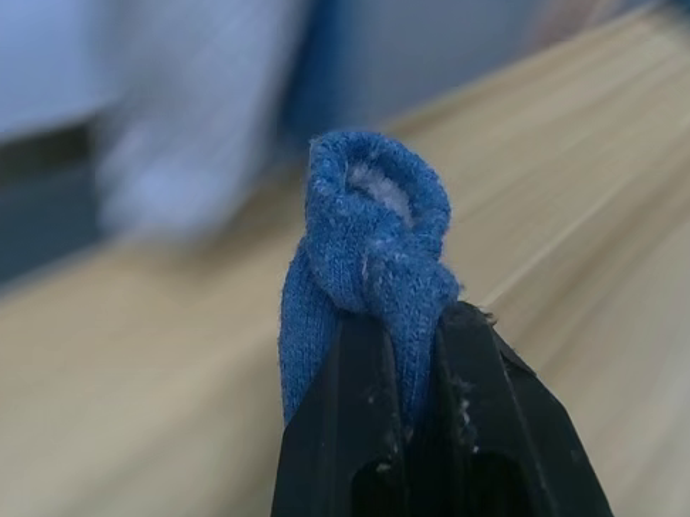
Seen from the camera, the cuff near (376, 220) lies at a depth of 9.1 centimeters.
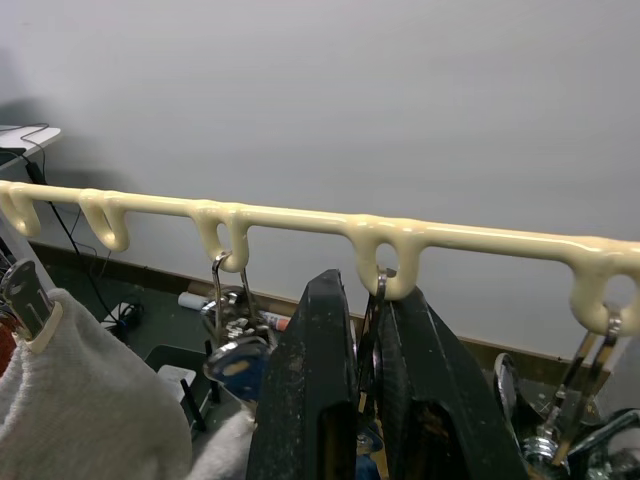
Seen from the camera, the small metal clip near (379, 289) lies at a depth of 8.2 centimeters.
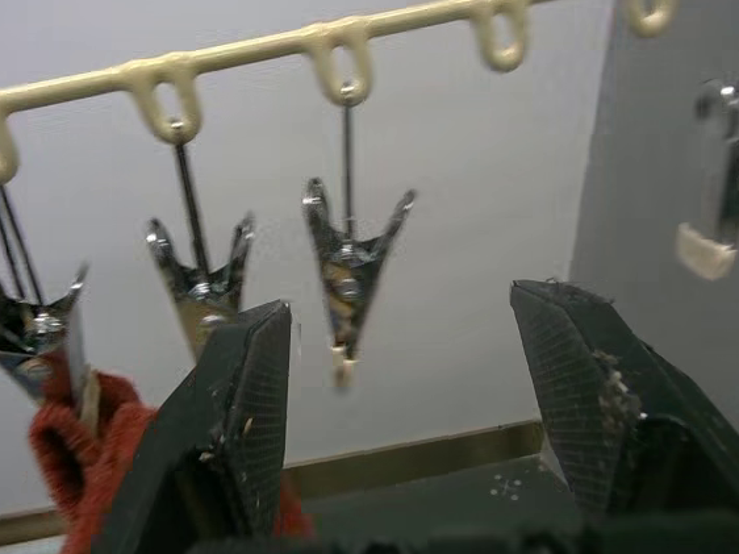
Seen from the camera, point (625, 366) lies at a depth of 7.0 centimeters.
